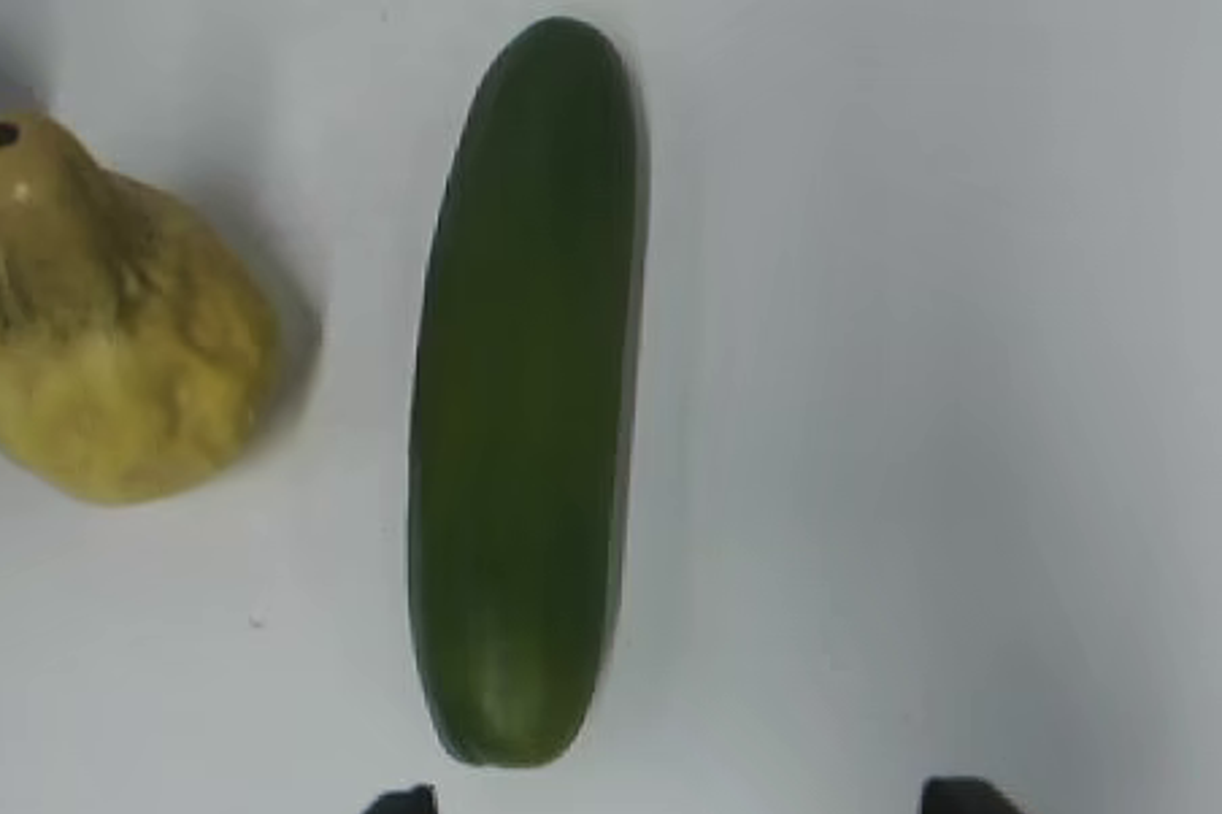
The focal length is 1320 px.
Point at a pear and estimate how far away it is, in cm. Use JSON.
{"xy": [109, 325], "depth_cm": 27.5}
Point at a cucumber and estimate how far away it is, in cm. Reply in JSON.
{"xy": [523, 393], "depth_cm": 29.1}
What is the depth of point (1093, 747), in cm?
30.9
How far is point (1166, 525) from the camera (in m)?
0.316
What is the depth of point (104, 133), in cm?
35.0
